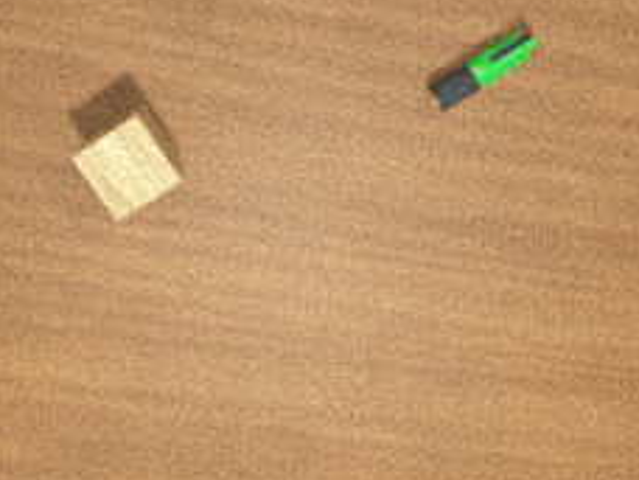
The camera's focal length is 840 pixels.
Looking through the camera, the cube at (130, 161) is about 373 mm away.
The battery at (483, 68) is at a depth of 399 mm.
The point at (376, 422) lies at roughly 468 mm from the camera.
